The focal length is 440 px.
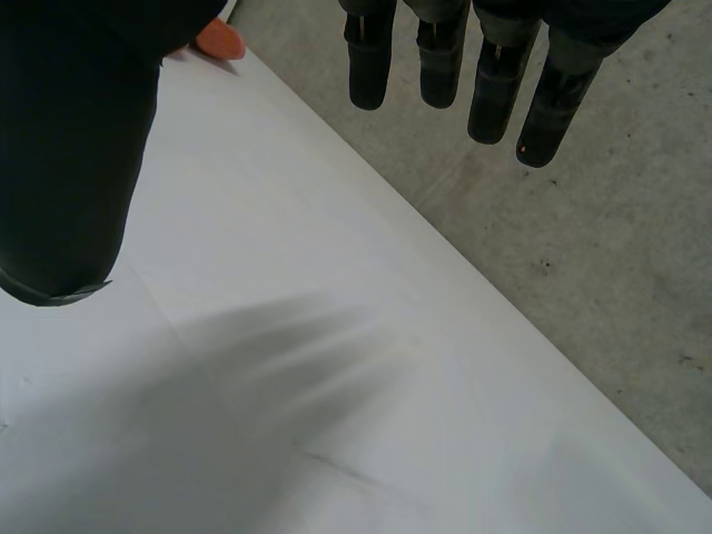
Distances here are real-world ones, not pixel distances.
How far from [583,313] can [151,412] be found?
59.5cm

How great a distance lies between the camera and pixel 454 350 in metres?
0.395

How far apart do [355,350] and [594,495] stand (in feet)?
0.793

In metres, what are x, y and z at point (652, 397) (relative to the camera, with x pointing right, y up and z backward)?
(0.399, -0.179, -0.577)

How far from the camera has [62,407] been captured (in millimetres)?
158

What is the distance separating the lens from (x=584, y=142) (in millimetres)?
596

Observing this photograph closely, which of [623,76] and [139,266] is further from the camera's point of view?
[623,76]

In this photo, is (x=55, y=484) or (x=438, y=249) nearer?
(x=55, y=484)

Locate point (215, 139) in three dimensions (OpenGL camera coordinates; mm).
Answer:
(-132, 119, -422)

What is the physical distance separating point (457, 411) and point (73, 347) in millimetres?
251

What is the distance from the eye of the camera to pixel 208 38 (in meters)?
0.566

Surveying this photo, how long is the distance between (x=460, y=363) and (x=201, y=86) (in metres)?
0.426

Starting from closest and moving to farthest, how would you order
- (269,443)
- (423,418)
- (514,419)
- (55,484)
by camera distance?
(55,484) < (269,443) < (423,418) < (514,419)

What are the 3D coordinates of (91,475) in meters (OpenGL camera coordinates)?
(-0.089, -0.072, -0.148)

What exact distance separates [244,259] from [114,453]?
0.517 feet

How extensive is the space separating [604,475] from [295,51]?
2.659 ft

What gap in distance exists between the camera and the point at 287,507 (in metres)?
0.183

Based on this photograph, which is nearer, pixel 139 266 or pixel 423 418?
pixel 139 266

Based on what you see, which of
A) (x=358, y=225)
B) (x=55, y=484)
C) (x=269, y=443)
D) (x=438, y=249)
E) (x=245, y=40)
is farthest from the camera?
(x=245, y=40)

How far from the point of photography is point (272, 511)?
0.583ft

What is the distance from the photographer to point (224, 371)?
216mm

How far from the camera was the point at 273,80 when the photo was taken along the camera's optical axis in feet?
2.606

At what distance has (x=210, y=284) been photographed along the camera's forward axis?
0.258 m
